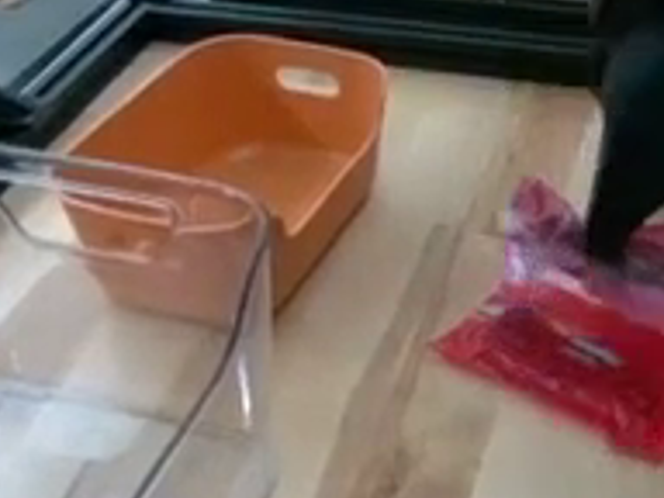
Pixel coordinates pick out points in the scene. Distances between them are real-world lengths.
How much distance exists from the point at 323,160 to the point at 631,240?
0.17 metres

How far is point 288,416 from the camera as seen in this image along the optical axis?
1.459ft

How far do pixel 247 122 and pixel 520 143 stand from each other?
0.463 feet

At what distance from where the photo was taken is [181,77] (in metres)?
0.57

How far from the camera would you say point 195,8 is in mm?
712

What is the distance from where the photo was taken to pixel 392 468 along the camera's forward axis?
1.370ft

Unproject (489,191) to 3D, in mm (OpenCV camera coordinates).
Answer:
(80, -28, 559)

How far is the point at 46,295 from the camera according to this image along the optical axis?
52.2 cm

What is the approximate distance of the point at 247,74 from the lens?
1.911 feet

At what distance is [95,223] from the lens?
47.7cm

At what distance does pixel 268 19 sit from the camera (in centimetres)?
69.6

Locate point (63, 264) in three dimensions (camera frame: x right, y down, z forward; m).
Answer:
(-0.119, 0.009, 0.538)

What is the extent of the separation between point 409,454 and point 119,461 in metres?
0.11

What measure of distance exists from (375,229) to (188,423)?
16.0cm

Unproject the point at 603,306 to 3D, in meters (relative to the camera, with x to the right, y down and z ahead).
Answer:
(0.115, 0.024, 0.463)

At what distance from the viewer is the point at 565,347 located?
1.510ft

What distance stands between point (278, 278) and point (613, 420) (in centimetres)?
15.3
